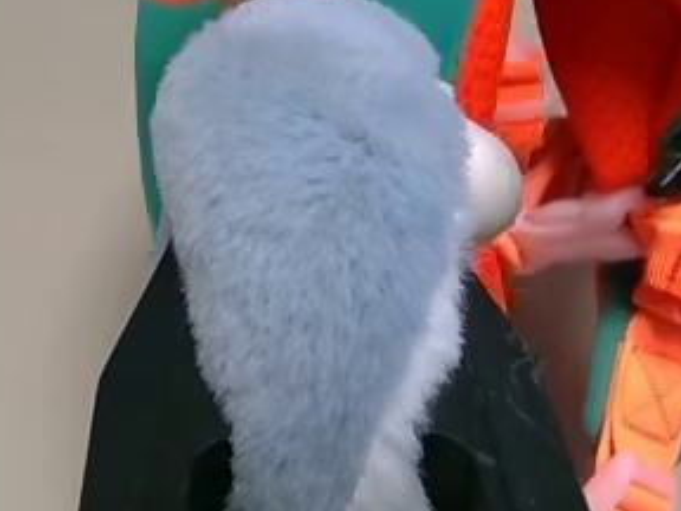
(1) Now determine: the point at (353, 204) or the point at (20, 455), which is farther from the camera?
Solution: point at (20, 455)
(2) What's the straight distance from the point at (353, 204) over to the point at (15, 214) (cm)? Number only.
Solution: 38
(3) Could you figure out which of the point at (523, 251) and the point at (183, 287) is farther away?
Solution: point at (523, 251)
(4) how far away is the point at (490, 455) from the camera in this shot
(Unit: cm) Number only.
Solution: 9
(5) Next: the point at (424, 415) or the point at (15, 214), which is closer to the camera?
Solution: point at (424, 415)
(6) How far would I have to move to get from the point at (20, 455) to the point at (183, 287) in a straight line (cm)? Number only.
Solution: 28
